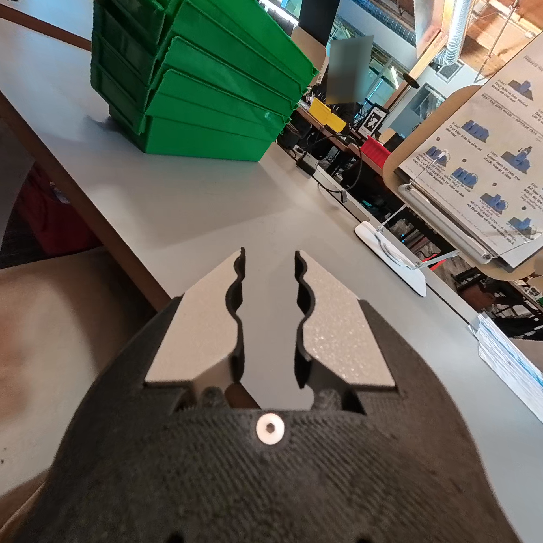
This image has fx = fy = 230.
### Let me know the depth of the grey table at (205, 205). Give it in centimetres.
29.4 centimetres

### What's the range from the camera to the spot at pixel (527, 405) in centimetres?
44.7 centimetres

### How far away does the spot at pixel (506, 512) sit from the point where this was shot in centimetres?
23.8 centimetres

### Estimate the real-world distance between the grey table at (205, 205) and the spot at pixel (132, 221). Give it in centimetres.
9.9 centimetres

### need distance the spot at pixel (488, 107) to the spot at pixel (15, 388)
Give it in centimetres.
76.5 centimetres

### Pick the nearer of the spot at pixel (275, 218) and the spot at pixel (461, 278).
the spot at pixel (275, 218)

